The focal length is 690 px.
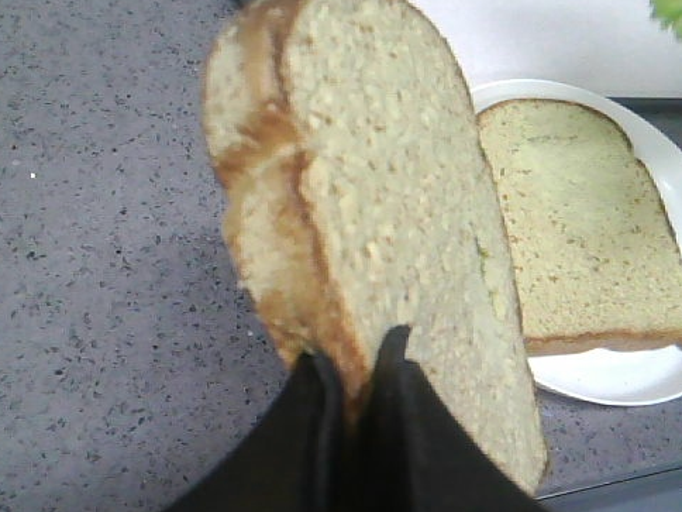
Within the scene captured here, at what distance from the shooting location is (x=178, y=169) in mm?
325

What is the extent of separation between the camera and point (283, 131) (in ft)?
0.376

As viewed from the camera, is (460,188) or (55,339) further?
(55,339)

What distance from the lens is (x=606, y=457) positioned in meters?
0.307

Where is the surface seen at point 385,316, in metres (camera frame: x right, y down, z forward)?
(0.008, 0.011, 0.125)

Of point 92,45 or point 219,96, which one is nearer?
point 219,96

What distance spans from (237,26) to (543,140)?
9.95 inches

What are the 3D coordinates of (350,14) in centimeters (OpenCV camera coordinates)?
(0.2, -4.7, 13.5)

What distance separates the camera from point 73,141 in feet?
1.046

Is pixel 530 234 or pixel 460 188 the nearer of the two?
pixel 460 188

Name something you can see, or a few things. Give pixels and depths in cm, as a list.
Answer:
- bread (378, 224): 12.9 cm

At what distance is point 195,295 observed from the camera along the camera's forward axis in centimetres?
29.9

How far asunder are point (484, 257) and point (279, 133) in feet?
0.251

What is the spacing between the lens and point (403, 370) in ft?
0.365

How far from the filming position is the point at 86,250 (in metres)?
0.296

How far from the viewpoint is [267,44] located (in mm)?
116

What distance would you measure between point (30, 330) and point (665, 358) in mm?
283

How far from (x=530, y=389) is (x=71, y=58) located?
272 mm
